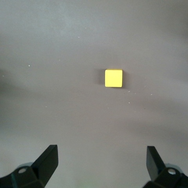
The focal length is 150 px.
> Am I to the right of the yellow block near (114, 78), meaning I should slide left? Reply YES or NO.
NO
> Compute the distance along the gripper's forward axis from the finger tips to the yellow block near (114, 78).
295 mm
